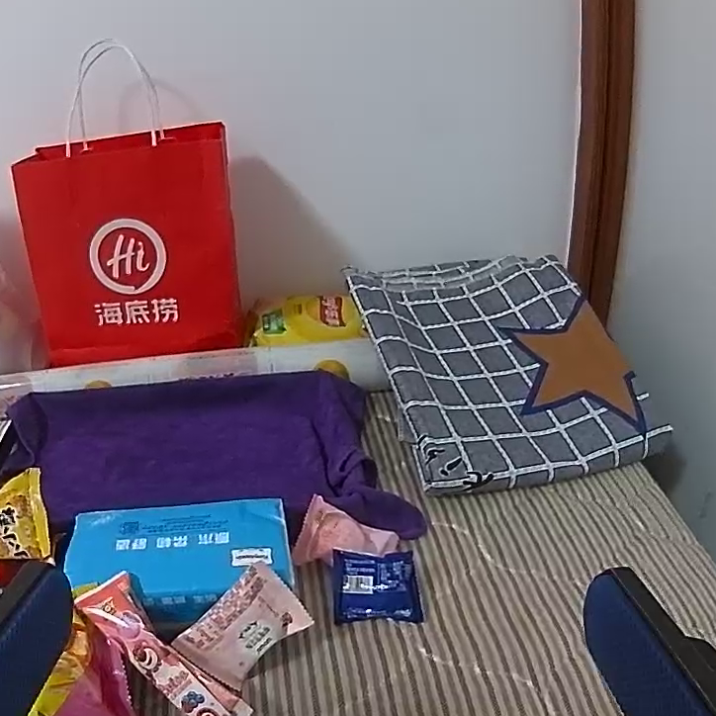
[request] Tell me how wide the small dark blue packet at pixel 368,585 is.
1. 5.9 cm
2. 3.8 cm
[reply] 1
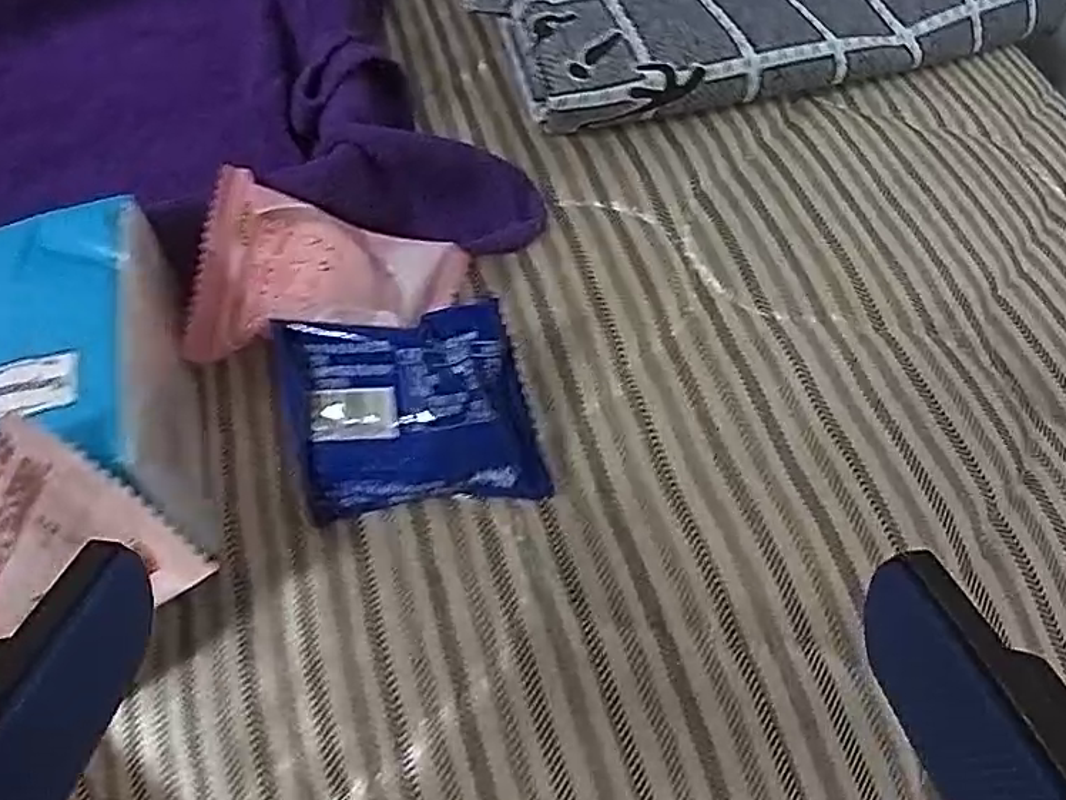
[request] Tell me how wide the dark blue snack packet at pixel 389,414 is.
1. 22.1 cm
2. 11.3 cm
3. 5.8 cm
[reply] 3
